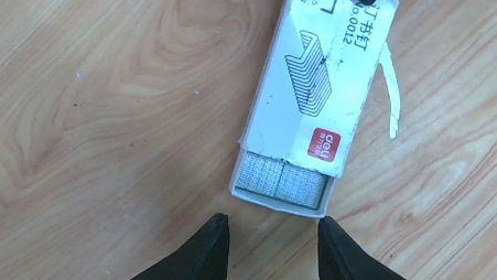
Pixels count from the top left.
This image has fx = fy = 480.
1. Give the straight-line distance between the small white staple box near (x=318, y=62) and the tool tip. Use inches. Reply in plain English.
The gap between the jaw tips and the small white staple box near (x=318, y=62) is about 2 inches.
